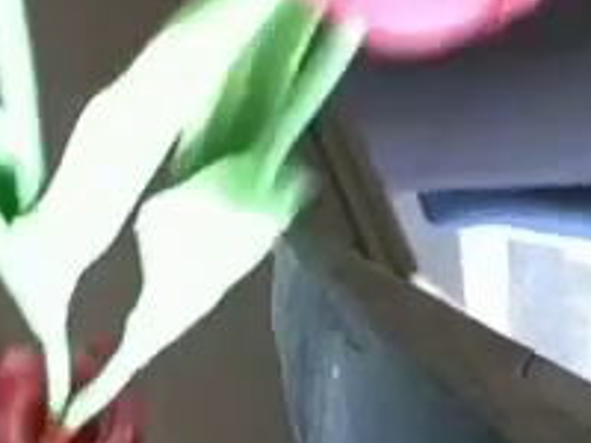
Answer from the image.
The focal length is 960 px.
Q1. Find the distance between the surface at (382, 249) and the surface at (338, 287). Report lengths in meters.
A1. approx 0.359 meters

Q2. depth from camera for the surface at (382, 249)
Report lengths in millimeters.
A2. The camera is 450 millimeters from the surface at (382, 249).

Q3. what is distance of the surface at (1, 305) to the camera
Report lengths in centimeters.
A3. The surface at (1, 305) sits about 37.3 centimeters away.

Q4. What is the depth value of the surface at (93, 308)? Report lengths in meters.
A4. Somewhere near 0.377 meters.

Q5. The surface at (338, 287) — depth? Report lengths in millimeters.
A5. It's 93 millimeters away.

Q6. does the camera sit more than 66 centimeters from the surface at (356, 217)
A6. no

